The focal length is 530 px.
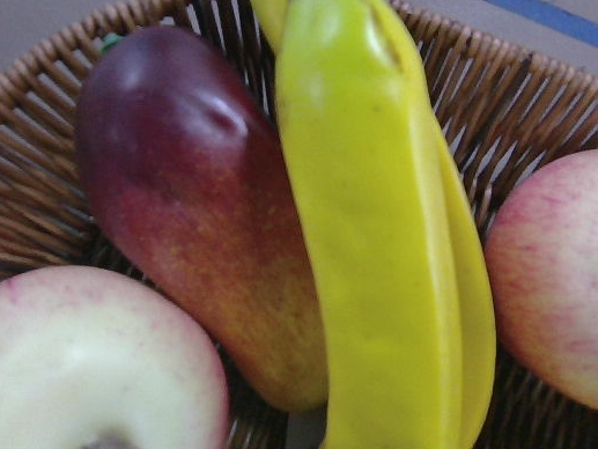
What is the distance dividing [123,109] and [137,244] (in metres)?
0.04

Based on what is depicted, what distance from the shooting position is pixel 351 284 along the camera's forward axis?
0.10 meters

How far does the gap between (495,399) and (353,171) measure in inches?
5.57

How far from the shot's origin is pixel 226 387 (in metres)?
0.14

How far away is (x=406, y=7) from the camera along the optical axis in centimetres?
16.8

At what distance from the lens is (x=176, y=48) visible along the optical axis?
0.14m

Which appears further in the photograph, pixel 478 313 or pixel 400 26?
pixel 478 313

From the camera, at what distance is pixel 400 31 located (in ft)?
0.31

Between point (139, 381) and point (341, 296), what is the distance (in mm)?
55

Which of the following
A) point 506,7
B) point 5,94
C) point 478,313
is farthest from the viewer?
point 506,7

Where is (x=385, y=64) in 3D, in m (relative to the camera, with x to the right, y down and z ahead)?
(0.015, -0.027, 0.090)

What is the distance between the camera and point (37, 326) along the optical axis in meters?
0.12

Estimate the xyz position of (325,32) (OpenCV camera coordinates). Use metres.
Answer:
(0.005, -0.034, 0.094)

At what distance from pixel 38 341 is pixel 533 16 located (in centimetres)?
21.4

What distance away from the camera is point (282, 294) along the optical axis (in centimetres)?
14.2

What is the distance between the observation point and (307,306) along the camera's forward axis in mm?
142

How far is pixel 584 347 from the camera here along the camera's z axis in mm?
131

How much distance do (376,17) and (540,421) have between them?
6.65 inches

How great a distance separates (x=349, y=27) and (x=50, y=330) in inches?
3.64

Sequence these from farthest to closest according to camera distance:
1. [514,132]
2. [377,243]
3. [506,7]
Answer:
[506,7]
[514,132]
[377,243]

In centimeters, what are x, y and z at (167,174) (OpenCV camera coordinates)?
(-3.3, -1.3, 13.5)

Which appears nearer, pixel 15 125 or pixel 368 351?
pixel 368 351

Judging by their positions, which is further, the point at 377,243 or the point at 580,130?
the point at 580,130
